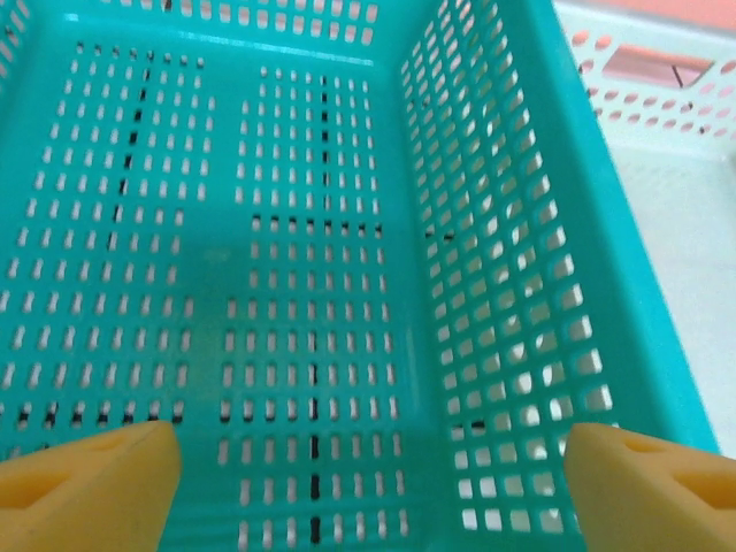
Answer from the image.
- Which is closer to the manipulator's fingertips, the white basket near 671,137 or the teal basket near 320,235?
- The teal basket
